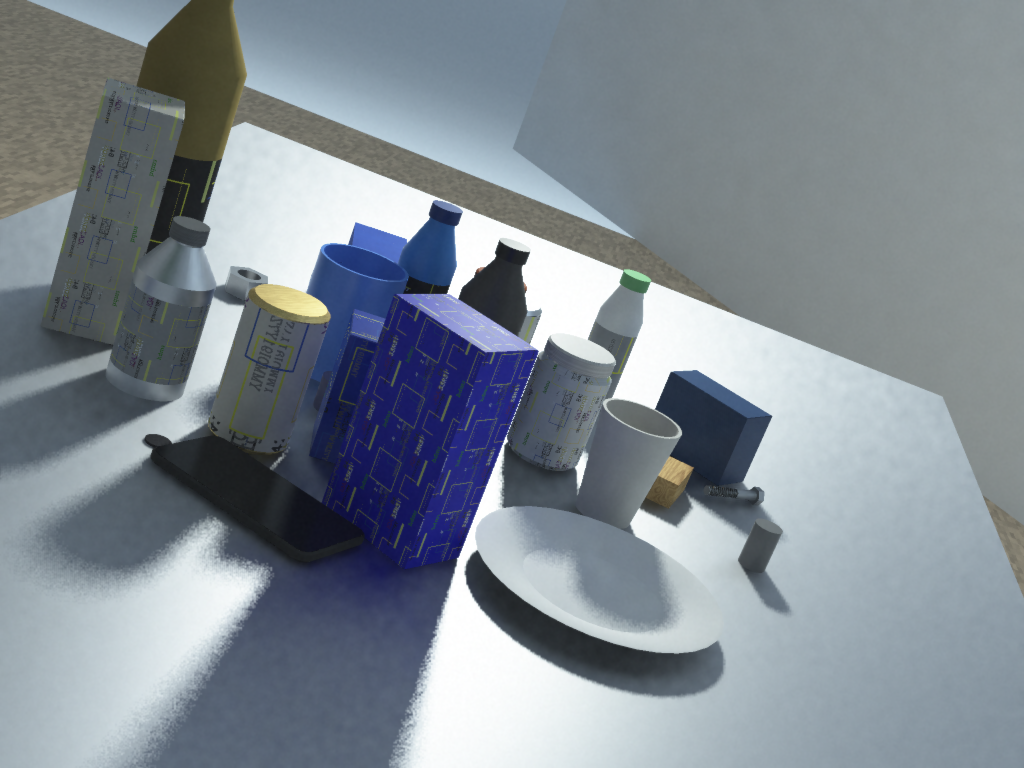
[request] Does the camera see the block near (712, 426) from a shorter distance than the can near (268, 368)?
(a) No (b) Yes
[reply] a
[request] Tell me how far into the scene the cylinder near (760, 545) sits, measured from the camera.
(a) 1.33 m (b) 0.62 m
[reply] a
[request] In this image, is the bolt near (748, 495) over 0.7 m away from the camera?
(a) Yes (b) No
[reply] a
[request] Can you tell how far the point at (130, 612) is from the camera?
(a) 0.93 m (b) 1.84 m (c) 0.47 m (d) 3.63 m
[reply] a
[request] Work out which of the point at (227, 641) and the point at (202, 376) is closer to the camera.
(a) the point at (227, 641) (b) the point at (202, 376)
[reply] a
[request] How far away does the point at (27, 108) sit from the point where this was shot?
(a) 1.01 m (b) 2.75 m (c) 4.55 m (d) 1.67 m
[reply] c
